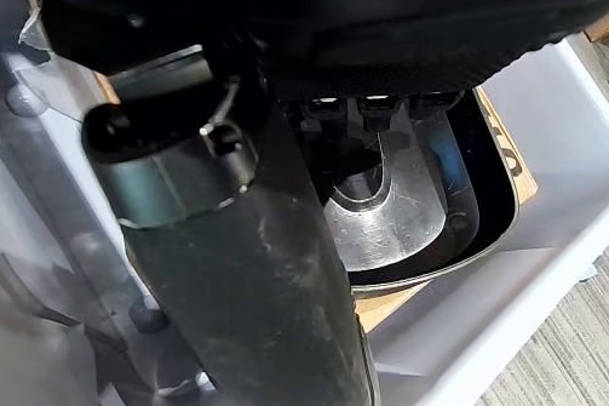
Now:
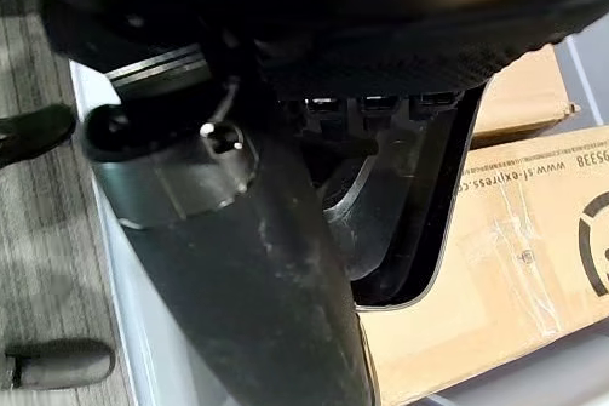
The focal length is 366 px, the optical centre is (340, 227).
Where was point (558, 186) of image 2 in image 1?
hidden
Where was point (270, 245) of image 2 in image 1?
on the gripper
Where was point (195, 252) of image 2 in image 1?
on the gripper
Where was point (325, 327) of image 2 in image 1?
on the gripper
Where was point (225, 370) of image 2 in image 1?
on the gripper
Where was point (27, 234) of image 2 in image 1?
out of view
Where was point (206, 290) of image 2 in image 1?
on the gripper
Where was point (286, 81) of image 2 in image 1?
on the gripper
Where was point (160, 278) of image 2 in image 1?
on the gripper
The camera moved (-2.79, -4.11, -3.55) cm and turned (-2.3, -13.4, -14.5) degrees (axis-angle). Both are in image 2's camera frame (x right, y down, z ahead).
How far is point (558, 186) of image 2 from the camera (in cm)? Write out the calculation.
Same point in image 1: hidden, so can't triangulate
Depth by eye: about 27.2 cm
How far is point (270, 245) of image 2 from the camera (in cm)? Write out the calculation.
Same point in image 1: it moves with the camera, so can't triangulate
Depth by eye: about 6.3 cm
